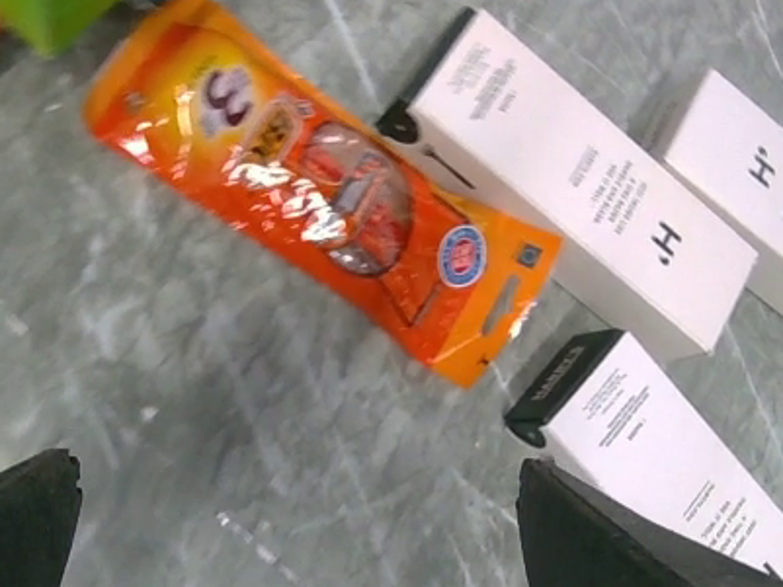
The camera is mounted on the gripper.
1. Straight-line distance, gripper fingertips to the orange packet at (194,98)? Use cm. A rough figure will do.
About 18 cm from the orange packet at (194,98).
